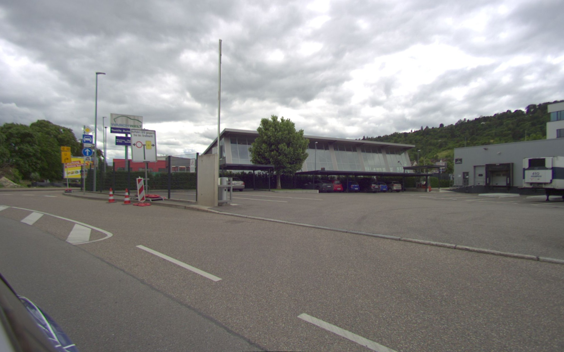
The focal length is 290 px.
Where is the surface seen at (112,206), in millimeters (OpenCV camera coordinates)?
(-7807, 1469, 13831)

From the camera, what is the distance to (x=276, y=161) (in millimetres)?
32913

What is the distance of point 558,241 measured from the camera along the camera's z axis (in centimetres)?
577

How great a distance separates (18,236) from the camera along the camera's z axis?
756 centimetres

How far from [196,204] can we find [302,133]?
967 inches

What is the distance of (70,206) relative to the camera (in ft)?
46.7

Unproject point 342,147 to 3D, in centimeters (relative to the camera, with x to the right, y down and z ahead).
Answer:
(1375, -560, 6223)

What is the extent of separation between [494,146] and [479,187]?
6.42 m

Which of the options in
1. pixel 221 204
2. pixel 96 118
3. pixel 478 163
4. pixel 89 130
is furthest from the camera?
pixel 478 163

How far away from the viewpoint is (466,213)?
1061 centimetres

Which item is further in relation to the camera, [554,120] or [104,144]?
[554,120]

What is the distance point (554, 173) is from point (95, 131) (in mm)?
39728

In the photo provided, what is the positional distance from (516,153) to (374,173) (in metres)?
21.9

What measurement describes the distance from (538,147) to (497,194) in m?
9.02

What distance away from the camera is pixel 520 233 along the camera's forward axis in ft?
21.3

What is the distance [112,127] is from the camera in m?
40.3

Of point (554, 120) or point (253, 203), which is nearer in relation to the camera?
point (253, 203)

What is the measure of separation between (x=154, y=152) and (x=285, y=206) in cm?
760

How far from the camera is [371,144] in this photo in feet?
212

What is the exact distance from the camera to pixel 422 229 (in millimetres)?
7269

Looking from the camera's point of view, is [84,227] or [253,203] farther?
[253,203]

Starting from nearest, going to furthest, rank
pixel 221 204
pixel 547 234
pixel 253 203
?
pixel 547 234, pixel 221 204, pixel 253 203

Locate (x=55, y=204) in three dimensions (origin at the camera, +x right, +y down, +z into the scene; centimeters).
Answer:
(-1185, 153, 1560)
